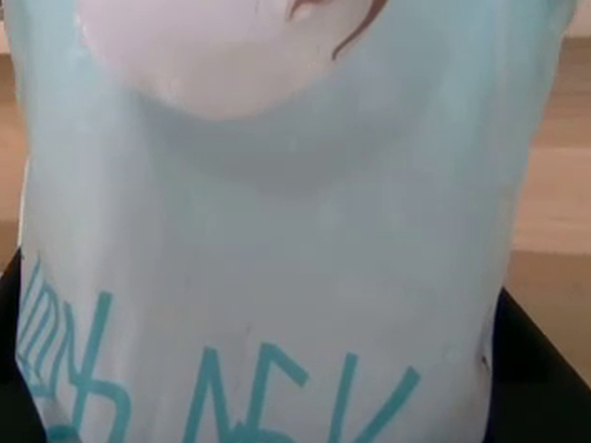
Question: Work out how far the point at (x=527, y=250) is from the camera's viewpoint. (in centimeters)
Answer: 47.3

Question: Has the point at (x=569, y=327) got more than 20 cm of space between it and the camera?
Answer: Yes

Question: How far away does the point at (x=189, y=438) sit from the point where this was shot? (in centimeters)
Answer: 7.2

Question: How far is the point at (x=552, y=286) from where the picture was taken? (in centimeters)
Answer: 45.7

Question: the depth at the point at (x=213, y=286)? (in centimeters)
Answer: 7.0

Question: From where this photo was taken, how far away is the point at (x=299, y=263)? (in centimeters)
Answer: 7.1

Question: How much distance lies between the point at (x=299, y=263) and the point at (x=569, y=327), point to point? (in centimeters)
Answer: 40.4

